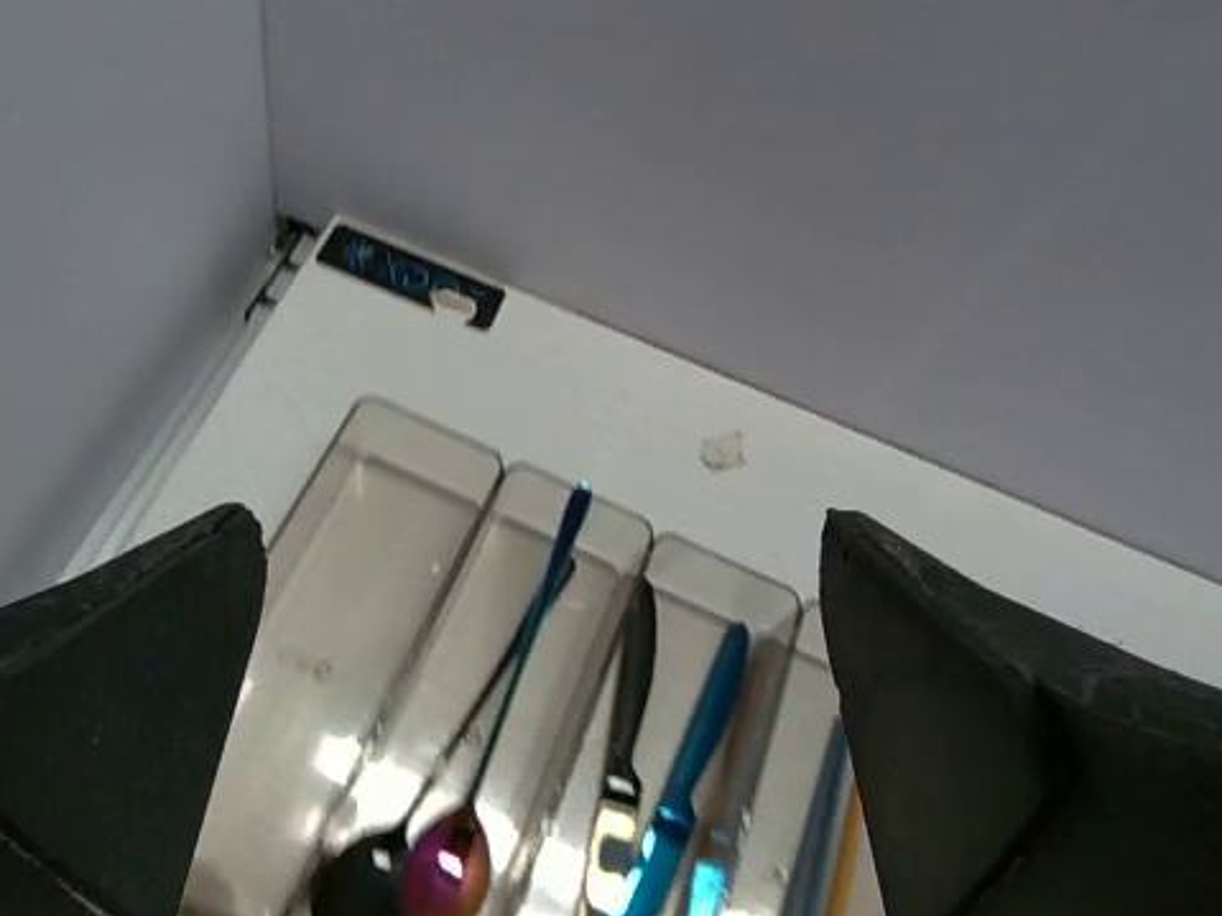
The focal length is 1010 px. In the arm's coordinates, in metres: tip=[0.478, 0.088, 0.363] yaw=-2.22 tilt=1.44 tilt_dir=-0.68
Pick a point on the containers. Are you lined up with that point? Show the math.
Containers: pixel (371, 414)
Where the gripper would land if it went straight down: (369, 857)
Error right in the image: about -0.024 m
Error up in the image: about 0.223 m
Image right, in the arm's axes = (cos(yaw), sin(yaw)) = (cos(-2.22), sin(-2.22)) = (-0.605, -0.797)
Image up, in the arm's axes = (-sin(yaw), cos(yaw)) = (0.797, -0.605)
Move = error right * image right + error up * image up = -0.024 * (-0.605, -0.797) + 0.223 * (0.797, -0.605) = (0.192, -0.116) m
Target = tip + move = (0.478, 0.088) + (0.192, -0.116) = (0.670, -0.028) m
Distance to move = sqrt(0.192^2 + (-0.116)^2) = 0.224 m
Lined up (within 0.02 m)? 0.224 >= 0.02, so no
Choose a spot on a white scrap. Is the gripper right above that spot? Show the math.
White scrap: pixel (720, 452)
Where the gripper would land if it went straight down: (369, 857)
Error right in the image: about 0.176 m
Error up in the image: about 0.226 m
Image right, in the arm's axes = (cos(yaw), sin(yaw)) = (cos(-2.22), sin(-2.22)) = (-0.605, -0.797)
Image up, in the arm's axes = (-sin(yaw), cos(yaw)) = (0.797, -0.605)
Move = error right * image right + error up * image up = 0.176 * (-0.605, -0.797) + 0.226 * (0.797, -0.605) = (0.074, -0.277) m
Target = tip + move = (0.478, 0.088) + (0.074, -0.277) = (0.552, -0.189) m
Distance to move = sqrt(0.074^2 + (-0.277)^2) = 0.287 m
Lined up (within 0.02 m)? 0.287 >= 0.02, so no
